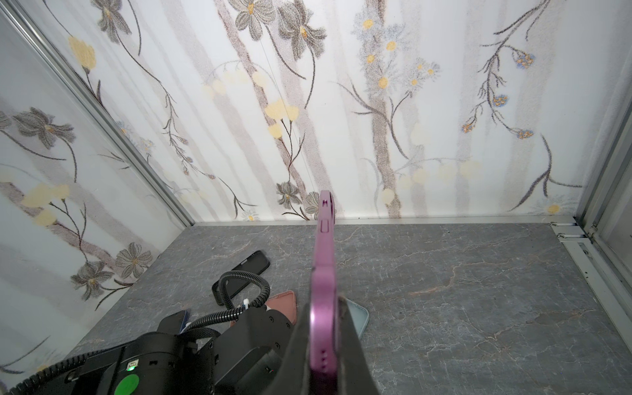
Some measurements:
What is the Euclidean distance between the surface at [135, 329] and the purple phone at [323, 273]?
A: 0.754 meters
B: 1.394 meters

A

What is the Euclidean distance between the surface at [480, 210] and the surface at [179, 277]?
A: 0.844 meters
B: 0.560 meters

A

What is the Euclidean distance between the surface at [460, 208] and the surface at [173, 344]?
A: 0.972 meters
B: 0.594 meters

B

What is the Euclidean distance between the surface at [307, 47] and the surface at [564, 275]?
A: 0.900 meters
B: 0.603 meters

B

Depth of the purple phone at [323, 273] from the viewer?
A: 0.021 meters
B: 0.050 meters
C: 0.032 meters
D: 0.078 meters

D

